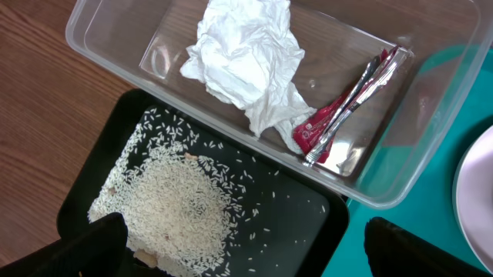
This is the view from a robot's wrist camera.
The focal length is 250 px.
**Where do I need to move, side to side and up and down, to be pointing at the crumpled tissue at <243, 57>?**
left by 0.4 cm, up by 3.3 cm

**How much does the wrist need to advance for the fingertips to be even with the red wrapper at <310, 131>?**
about 17.1 cm

**Tell me the along-axis distance from the gripper's tips to the black tray at <309, 223>.**
about 13.7 cm

**Sideways adjustment for the rice grains at <177, 208>?**
left by 8.2 cm

**How far do I shift left or right to line up with the red wrapper at <310, 131>?**
right by 6.6 cm

